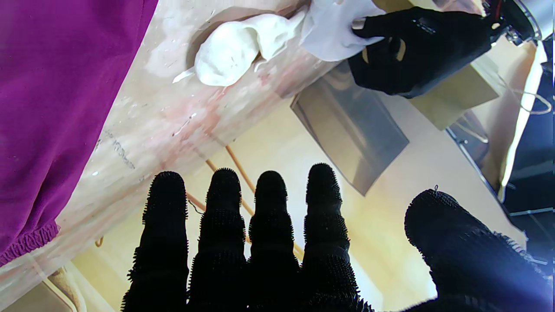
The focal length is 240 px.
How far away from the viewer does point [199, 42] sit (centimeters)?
19.2 cm
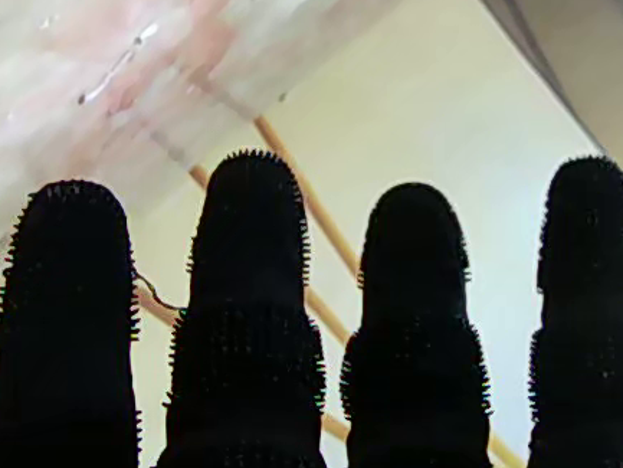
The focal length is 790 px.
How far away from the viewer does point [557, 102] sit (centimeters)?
71.0 cm
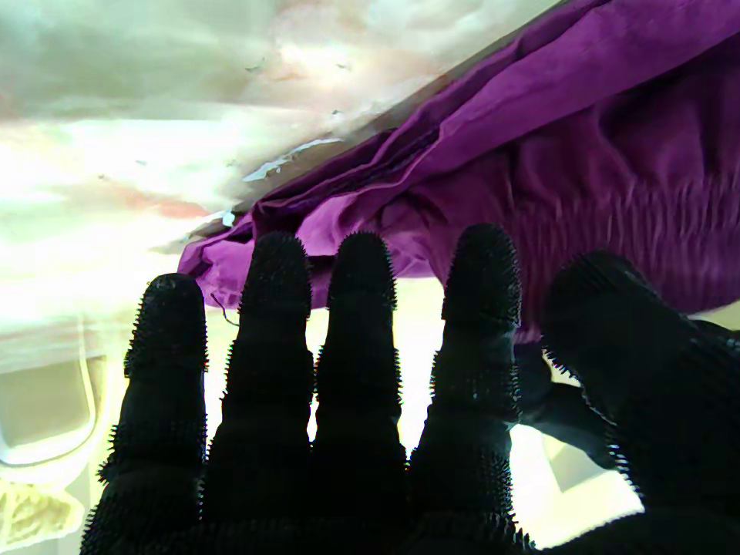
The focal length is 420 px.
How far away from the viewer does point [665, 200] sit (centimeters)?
15.0 cm
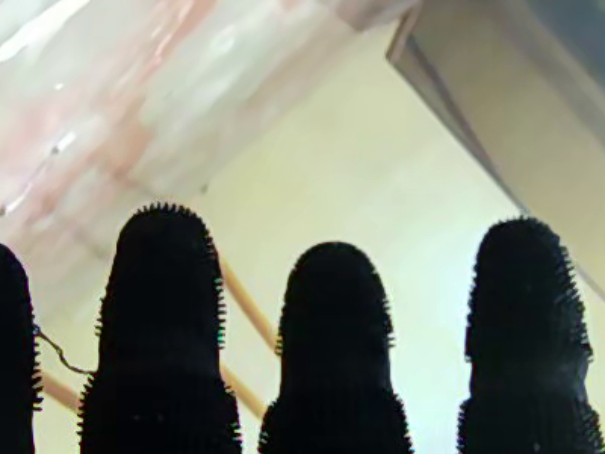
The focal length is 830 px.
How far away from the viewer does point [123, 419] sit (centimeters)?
9.9 cm
